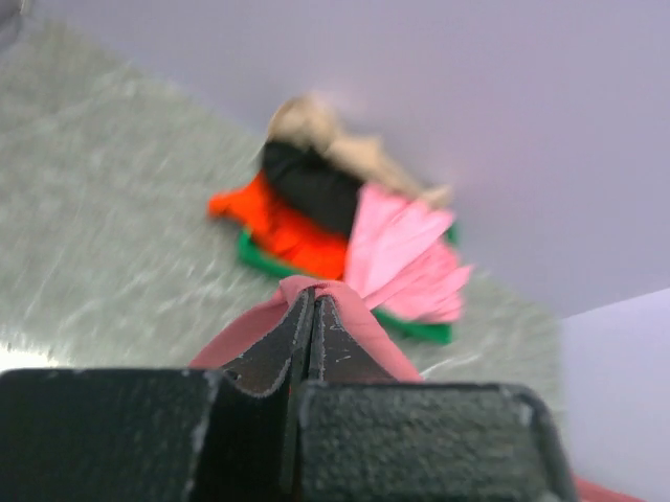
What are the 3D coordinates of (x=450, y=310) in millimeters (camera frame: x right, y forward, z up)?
(192, 670, -92)

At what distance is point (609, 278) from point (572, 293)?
0.083m

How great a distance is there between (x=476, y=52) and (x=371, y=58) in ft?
0.442

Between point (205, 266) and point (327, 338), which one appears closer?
point (327, 338)

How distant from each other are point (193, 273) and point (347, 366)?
1.631 feet

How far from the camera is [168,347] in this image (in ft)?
1.610

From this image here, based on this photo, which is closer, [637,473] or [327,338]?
[327,338]

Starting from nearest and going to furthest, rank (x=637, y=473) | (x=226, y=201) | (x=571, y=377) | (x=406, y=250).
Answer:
(x=226, y=201), (x=406, y=250), (x=637, y=473), (x=571, y=377)

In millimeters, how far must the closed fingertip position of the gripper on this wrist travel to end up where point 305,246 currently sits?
429

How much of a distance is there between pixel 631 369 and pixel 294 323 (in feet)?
3.000

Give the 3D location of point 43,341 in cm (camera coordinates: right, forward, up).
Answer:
(-30.7, 42.9, -9.3)

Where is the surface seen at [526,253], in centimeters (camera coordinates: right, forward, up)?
(37.7, 79.9, 0.0)

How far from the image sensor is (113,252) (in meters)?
0.500

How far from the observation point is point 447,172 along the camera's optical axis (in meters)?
0.677

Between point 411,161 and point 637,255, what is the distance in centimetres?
45.6

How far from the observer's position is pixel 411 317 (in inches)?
25.18

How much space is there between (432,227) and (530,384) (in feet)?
1.408

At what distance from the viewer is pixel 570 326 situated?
3.069 ft

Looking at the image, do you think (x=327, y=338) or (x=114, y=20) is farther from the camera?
(x=114, y=20)

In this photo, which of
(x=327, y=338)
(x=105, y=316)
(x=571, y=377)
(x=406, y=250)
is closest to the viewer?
(x=327, y=338)

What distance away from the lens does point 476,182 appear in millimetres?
682

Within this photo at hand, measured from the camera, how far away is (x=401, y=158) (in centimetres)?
67.5

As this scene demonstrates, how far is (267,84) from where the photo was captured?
612 mm

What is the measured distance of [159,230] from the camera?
54.1 centimetres

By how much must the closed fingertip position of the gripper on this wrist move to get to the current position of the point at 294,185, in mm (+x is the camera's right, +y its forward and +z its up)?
(-45, 390, 107)

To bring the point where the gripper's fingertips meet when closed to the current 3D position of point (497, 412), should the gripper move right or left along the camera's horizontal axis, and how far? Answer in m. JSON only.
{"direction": "right", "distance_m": 0.019}

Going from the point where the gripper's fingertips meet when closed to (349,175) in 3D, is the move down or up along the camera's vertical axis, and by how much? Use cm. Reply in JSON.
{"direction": "up", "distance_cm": 12.7}
